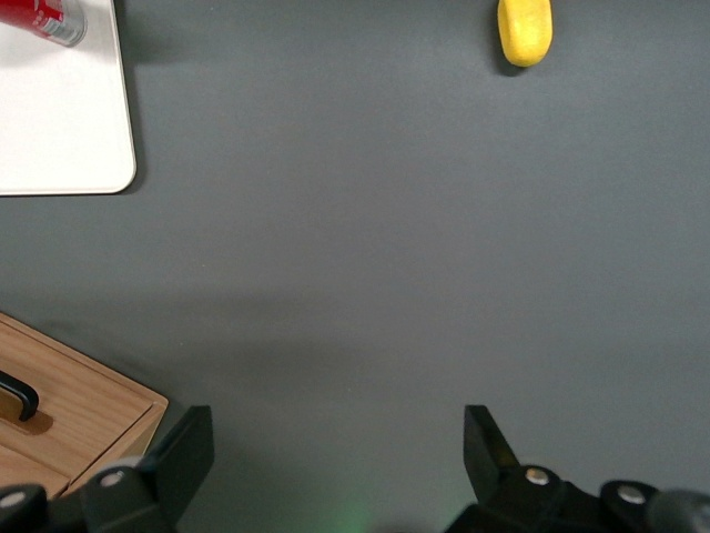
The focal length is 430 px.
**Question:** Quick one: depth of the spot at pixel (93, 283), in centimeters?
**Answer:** 53.8 cm

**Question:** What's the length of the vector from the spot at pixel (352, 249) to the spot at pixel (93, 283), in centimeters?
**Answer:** 33.2 cm

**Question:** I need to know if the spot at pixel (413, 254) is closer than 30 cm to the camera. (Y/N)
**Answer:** N

